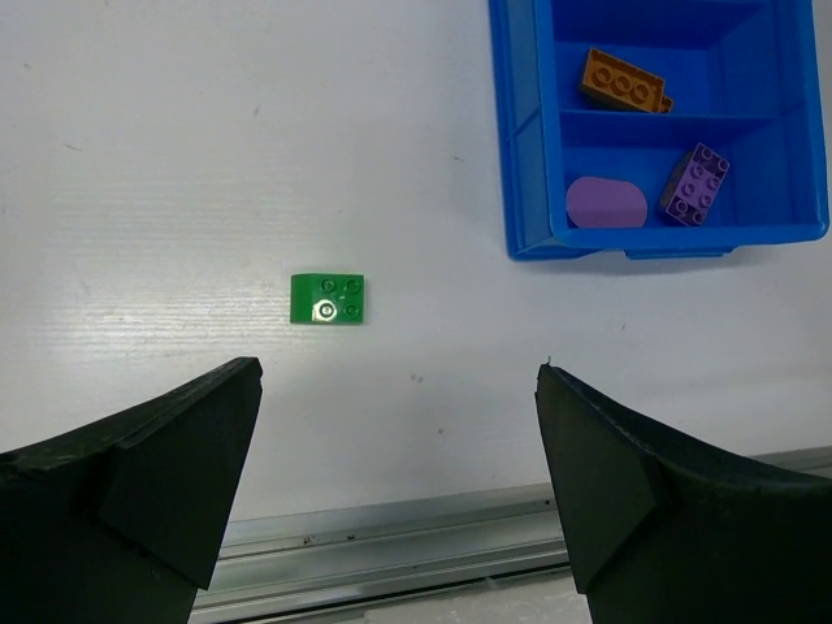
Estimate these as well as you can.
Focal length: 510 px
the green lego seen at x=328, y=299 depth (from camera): 330 mm
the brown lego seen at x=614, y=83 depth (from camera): 368 mm
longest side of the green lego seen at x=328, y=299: 46 mm
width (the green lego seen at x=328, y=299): 31 mm
